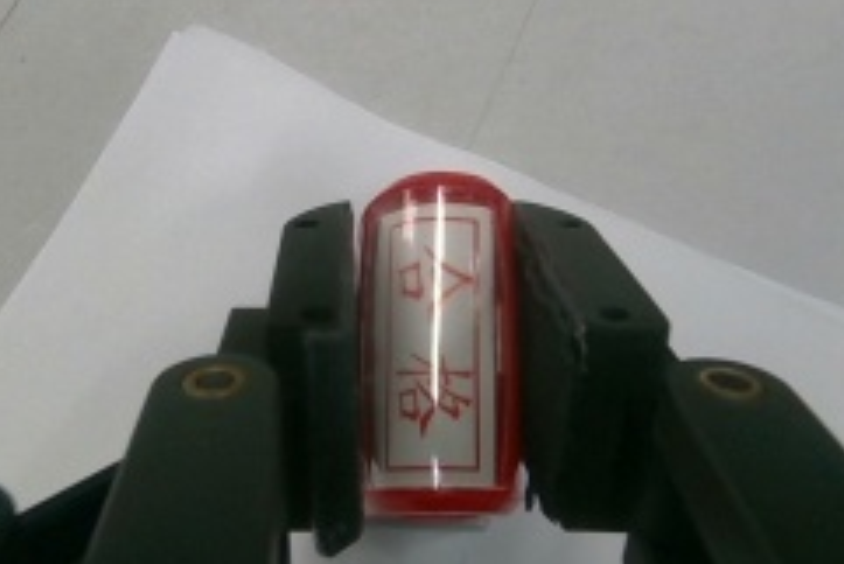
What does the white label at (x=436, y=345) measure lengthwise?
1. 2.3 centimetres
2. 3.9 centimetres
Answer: 2
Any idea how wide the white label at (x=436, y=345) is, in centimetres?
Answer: 1.6 centimetres
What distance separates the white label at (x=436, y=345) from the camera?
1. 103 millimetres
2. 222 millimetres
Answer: 1
